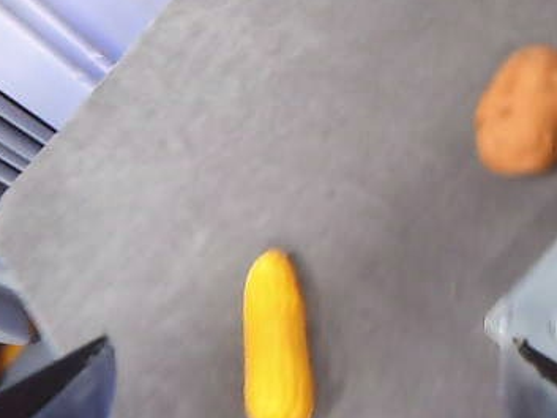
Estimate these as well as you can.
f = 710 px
Along the gripper's pointing direction, would the orange-brown potato lie beyond a 60 centimetres advance?
No
which way to nudge the arm for the yellow corn cob, left or right
Left
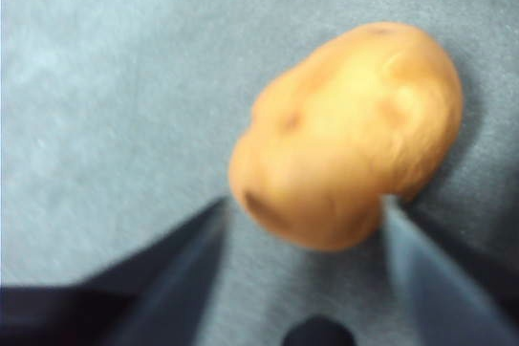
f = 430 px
which way to nudge the arm for the orange-brown potato, left or right
Right
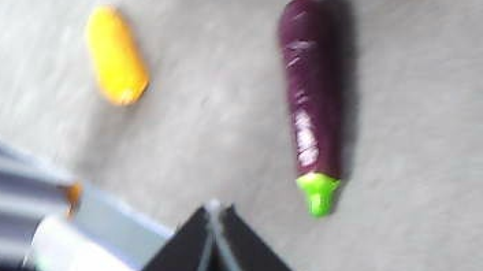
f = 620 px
which way to nudge the arm for the purple eggplant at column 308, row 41, left or right
Right
